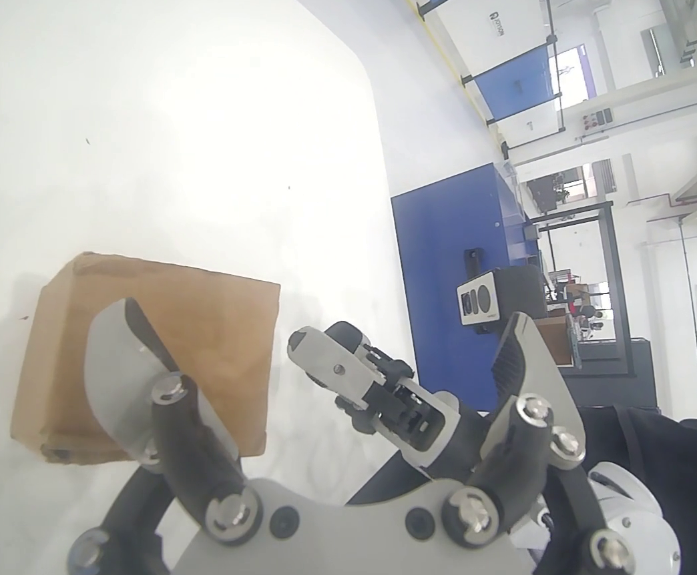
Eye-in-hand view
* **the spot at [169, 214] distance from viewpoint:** 0.230 m
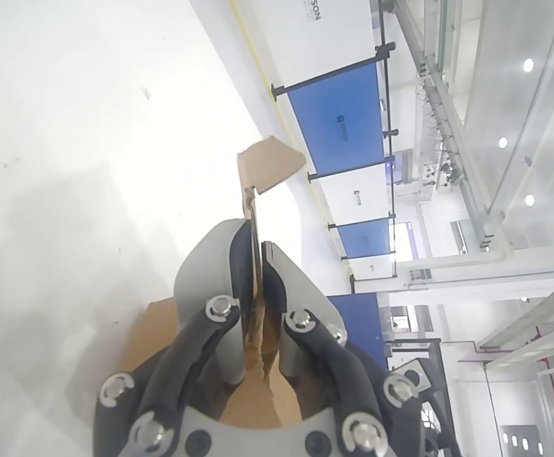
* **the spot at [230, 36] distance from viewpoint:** 2.347 m
